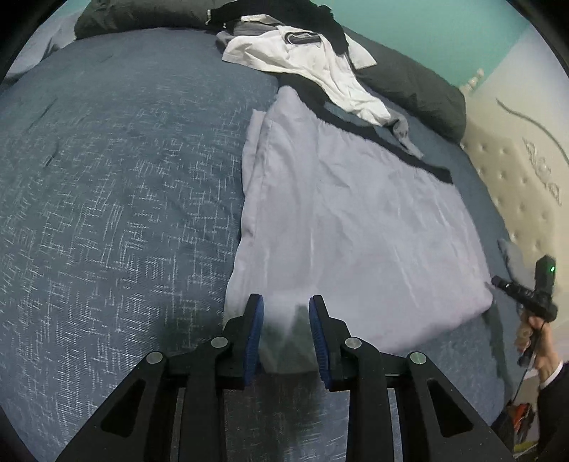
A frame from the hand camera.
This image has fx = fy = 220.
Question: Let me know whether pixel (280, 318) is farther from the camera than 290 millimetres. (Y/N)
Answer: N.

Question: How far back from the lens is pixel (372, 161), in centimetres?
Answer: 26

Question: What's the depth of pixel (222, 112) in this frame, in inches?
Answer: 9

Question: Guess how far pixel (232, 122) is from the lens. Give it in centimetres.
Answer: 23

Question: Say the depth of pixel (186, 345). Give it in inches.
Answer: 5

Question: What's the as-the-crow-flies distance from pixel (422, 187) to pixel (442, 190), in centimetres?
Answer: 9

